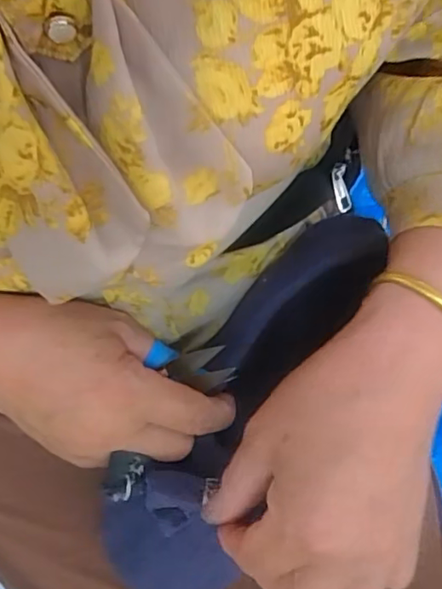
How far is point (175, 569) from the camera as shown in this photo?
286 mm

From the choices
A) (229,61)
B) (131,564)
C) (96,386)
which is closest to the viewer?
(229,61)

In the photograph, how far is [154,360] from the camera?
298mm

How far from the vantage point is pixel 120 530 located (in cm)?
29.6

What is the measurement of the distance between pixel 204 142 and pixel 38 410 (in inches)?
5.92

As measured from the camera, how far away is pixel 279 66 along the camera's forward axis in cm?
20.9

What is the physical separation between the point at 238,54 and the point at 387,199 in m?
0.118

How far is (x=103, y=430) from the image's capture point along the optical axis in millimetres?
264

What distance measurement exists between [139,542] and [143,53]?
0.236 metres

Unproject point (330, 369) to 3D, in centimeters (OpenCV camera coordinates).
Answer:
(4.5, 3.1, 22.7)

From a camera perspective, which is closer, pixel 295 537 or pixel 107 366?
pixel 295 537

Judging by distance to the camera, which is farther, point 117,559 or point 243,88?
point 117,559

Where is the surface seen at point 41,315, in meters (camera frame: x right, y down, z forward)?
(-0.088, 0.011, 0.272)

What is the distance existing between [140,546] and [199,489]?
46mm

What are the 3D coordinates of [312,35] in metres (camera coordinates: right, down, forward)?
(0.033, -0.093, 0.207)

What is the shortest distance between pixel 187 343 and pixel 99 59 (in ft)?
0.616

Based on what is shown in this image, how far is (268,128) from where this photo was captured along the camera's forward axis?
0.222 meters

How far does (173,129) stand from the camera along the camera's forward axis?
0.688 ft

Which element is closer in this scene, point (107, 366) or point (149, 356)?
point (107, 366)

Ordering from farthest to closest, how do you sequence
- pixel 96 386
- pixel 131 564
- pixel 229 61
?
1. pixel 131 564
2. pixel 96 386
3. pixel 229 61

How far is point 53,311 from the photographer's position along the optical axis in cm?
27.4

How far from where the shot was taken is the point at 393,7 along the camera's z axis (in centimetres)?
21.3

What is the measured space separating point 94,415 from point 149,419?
0.087 ft
